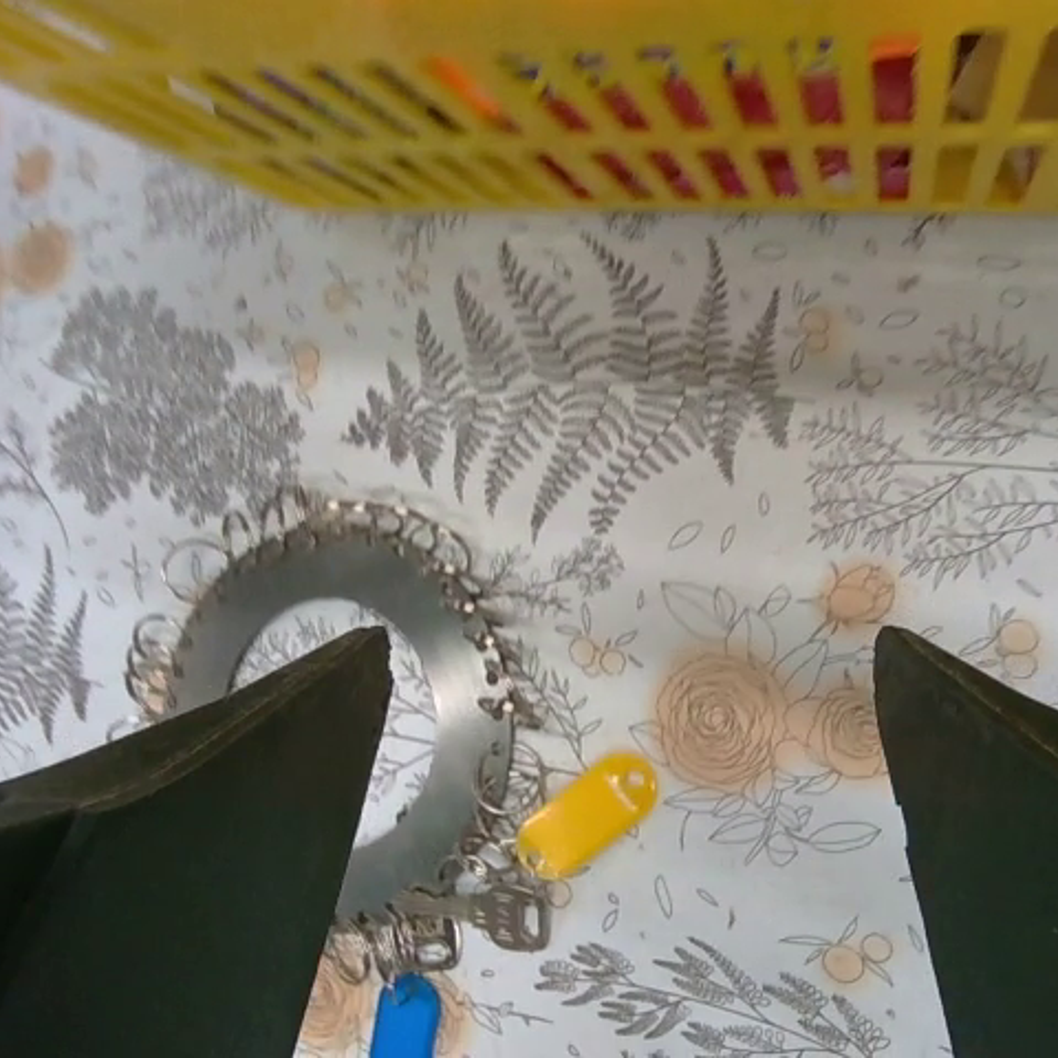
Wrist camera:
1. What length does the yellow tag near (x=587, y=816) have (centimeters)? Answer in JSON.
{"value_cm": 5}
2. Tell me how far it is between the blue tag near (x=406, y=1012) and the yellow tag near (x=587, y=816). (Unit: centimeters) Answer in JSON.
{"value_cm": 9}
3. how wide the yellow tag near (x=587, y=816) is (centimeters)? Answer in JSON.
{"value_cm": 2}
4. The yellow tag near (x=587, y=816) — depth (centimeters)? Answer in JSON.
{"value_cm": 27}
